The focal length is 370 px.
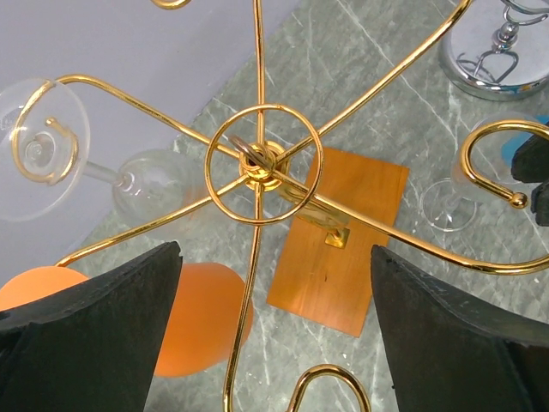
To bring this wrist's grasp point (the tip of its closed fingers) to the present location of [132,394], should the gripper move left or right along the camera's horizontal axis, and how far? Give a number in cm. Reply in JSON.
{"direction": "left", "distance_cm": 4.0}

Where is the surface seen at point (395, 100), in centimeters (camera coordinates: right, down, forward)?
(16.3, -14.0, 48.9)

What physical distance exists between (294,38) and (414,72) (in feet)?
0.593

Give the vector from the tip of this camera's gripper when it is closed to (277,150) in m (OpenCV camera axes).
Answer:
(0.002, -0.044, 0.023)

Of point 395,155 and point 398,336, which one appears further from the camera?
point 395,155

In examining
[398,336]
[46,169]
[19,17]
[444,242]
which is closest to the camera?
[398,336]

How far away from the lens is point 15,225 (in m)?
0.469

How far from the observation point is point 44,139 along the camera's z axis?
0.181 m

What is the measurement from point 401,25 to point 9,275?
2.112 ft

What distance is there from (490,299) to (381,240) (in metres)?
0.141

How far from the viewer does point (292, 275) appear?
0.458m

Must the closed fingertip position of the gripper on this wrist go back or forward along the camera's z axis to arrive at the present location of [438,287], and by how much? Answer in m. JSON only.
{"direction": "back", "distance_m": 0.053}

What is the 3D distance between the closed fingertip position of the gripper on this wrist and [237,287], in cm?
15.1

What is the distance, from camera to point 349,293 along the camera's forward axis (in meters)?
0.438

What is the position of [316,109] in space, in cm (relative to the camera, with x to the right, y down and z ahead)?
(5.9, -13.4, 51.5)

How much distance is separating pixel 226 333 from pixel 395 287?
0.572 ft

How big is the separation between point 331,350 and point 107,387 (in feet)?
1.298

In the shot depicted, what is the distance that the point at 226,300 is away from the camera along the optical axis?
266 millimetres

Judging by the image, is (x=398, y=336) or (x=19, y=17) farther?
(x=19, y=17)

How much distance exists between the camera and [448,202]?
1.468ft

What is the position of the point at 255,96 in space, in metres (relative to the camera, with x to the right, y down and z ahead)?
(-0.027, -0.159, 0.542)

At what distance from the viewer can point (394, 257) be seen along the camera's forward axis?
12.4cm

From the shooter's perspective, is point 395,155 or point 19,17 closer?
point 19,17

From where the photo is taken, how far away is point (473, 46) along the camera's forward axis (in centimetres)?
45.8

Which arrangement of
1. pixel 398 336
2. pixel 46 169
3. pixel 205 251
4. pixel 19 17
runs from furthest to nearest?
pixel 205 251 → pixel 19 17 → pixel 46 169 → pixel 398 336

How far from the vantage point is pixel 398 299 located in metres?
0.108

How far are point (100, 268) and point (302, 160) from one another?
333 mm
